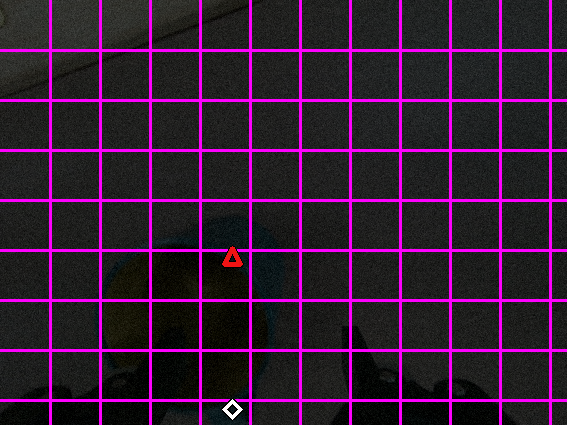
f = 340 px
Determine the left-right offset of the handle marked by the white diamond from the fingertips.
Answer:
left by 1.4 cm
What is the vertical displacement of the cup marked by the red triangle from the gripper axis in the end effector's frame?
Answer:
up by 4.5 cm
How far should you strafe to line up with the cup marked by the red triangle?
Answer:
left by 1.1 cm
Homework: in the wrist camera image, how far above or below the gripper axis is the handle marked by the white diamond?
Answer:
down by 3.3 cm
